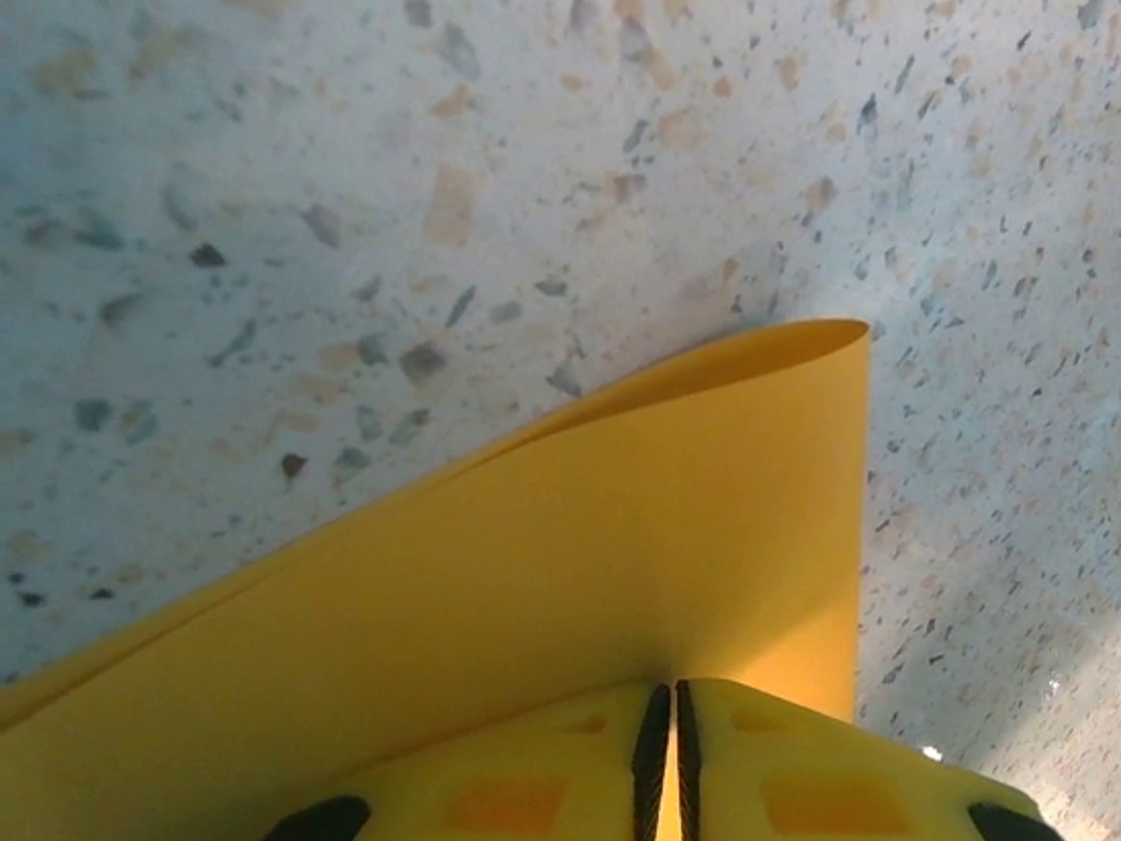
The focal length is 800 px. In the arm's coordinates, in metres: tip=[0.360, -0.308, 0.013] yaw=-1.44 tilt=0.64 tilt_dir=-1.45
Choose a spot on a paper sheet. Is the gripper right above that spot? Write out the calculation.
Paper sheet: pixel (661, 528)
Where the gripper would land: (659, 711)
Gap right in the picture ≈ 0.000 m
Gap up in the picture ≈ 0.027 m
Picture right, in the arm's axes = (cos(yaw), sin(yaw)) = (cos(-1.44), sin(-1.44)) = (0.130, -0.991)
Picture up, in the arm's axes = (-sin(yaw), cos(yaw)) = (0.991, 0.130)
Move = gap right × picture right + gap up × picture up = 0.000 × (0.130, -0.991) + 0.027 × (0.991, 0.130) = (0.027, 0.004) m
Target = tip + move = (0.360, -0.308) + (0.027, 0.004) = (0.387, -0.304) m
Distance to move = √(0.027² + 0.004²) = 0.027 m
Lined up (within 0.02 m)? 0.027 ≥ 0.02, so no
